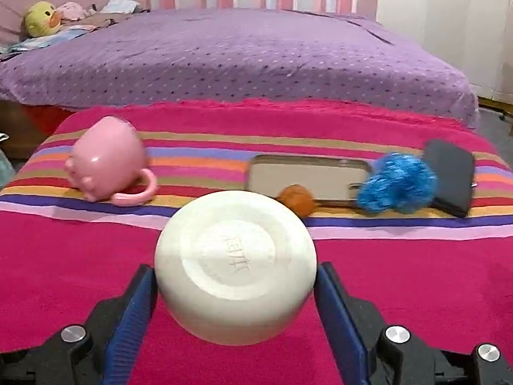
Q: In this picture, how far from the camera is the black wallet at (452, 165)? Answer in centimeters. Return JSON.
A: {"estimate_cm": 37}
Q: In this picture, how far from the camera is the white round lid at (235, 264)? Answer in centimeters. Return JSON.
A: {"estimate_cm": 11}
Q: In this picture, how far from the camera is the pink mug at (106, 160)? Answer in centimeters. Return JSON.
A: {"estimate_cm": 31}
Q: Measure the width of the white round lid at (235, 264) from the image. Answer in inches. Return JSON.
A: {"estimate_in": 2}
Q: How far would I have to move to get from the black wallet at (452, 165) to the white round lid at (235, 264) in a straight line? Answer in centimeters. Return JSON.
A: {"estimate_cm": 39}
